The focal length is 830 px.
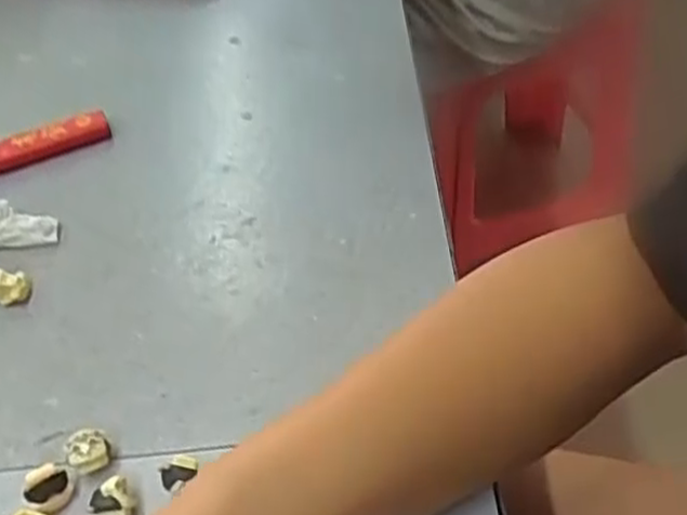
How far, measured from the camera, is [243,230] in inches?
15.83

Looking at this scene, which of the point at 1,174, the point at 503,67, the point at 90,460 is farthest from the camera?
the point at 503,67

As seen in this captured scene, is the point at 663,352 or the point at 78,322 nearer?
the point at 663,352

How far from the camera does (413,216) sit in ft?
1.283

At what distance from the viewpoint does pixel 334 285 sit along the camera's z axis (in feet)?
1.224

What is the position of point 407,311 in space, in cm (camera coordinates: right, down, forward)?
(2.8, 2.3, 36.1)

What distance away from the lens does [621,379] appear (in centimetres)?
31.3

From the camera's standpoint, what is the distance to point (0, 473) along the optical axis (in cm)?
32.6

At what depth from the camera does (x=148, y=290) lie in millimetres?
381

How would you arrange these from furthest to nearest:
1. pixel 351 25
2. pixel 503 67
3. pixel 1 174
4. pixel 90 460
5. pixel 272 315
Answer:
pixel 503 67
pixel 351 25
pixel 1 174
pixel 272 315
pixel 90 460

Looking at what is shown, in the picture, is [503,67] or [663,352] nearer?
[663,352]

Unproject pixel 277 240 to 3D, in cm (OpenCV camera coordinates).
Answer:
(-3.1, -0.8, 39.1)

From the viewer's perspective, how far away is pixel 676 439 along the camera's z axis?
1.360 ft

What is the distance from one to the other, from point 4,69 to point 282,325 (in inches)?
11.27

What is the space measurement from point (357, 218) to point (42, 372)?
157 millimetres

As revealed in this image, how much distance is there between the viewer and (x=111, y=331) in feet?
1.207

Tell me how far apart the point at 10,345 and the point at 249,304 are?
0.342 ft

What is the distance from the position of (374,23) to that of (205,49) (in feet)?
0.349

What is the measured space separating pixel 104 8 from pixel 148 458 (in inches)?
13.81

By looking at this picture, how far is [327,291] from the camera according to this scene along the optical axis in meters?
0.369

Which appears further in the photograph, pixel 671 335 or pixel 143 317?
pixel 143 317

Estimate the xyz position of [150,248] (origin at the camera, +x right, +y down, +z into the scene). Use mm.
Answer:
(-91, -4, 398)

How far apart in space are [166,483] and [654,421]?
24.2 cm
